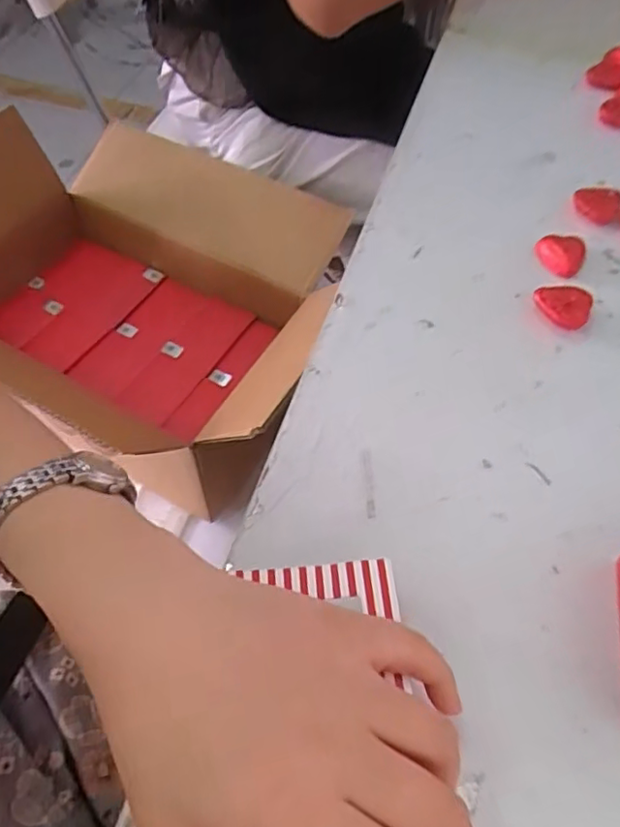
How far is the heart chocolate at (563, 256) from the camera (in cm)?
39.7
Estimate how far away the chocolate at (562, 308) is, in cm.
37.2
